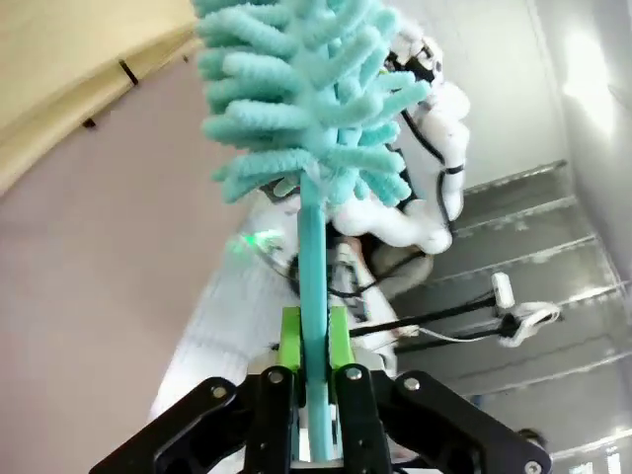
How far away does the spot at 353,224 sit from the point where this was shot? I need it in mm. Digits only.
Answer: 991
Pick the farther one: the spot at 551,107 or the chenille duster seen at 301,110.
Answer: spot at 551,107
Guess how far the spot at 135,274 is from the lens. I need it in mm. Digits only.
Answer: 592
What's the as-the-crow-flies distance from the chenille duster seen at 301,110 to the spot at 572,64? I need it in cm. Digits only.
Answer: 341.5
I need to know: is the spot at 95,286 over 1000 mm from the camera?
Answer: Nope
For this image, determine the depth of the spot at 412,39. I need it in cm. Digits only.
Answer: 76.8
